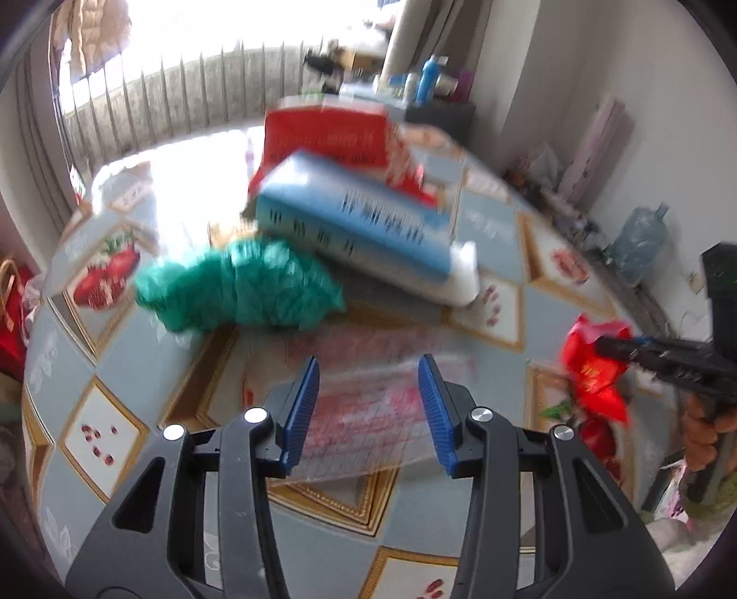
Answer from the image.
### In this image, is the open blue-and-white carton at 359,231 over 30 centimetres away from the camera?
no

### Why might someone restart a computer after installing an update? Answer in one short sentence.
A restart lets the computer load the updated files in place of the old ones.

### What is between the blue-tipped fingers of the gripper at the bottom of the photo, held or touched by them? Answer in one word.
Nothing

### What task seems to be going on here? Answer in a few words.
Picking up items from a table

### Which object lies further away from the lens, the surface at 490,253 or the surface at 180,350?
My answer is the surface at 490,253.

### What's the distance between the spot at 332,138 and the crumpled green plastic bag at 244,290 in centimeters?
Approximately 13.7 centimetres.

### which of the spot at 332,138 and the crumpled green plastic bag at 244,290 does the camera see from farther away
The spot at 332,138 is deeper.

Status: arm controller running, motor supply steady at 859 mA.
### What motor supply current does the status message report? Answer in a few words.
859 mA

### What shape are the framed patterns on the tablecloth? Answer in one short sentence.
They are diamond-shaped, like squares turned on a corner.

